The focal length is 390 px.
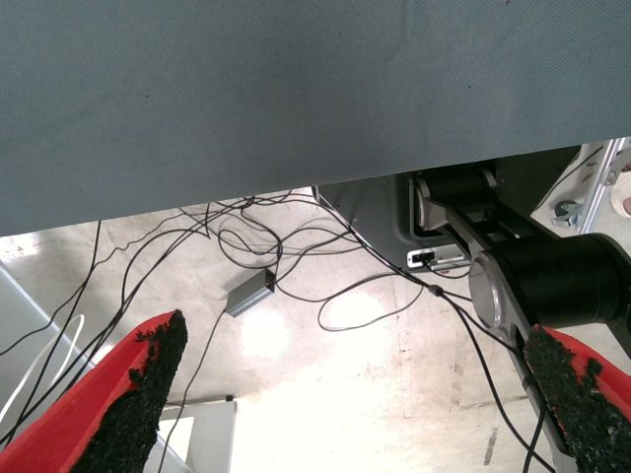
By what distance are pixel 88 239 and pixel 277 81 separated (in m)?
1.25

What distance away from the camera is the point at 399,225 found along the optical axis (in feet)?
2.98

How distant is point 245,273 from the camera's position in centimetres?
135.0

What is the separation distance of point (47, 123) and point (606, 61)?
0.27 meters

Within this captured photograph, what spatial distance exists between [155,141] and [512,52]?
179 millimetres

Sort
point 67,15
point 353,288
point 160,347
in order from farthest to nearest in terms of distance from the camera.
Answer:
point 353,288 > point 67,15 > point 160,347

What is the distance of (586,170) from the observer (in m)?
1.19

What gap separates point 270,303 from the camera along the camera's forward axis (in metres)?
1.44

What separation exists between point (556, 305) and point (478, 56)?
399 mm

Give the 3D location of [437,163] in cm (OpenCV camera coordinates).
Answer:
(6.4, -4.3, 21.3)

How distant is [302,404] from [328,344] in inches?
18.57

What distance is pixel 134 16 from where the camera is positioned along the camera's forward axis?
16.0cm

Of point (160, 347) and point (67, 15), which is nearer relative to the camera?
point (160, 347)

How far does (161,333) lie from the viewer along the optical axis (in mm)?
84

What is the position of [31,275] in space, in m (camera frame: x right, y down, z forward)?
(-0.975, 0.117, 1.270)

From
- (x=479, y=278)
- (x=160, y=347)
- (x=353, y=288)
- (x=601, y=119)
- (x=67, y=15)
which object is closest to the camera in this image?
(x=160, y=347)

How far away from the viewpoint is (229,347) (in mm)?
1586

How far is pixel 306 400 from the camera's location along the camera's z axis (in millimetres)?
1860

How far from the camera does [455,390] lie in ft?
6.21

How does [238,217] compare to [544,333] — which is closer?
[544,333]

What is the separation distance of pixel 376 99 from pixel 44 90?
15.5cm

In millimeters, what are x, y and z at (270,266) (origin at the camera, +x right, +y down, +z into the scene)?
(-180, 90, 1342)

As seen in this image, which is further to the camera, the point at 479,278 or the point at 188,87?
the point at 479,278
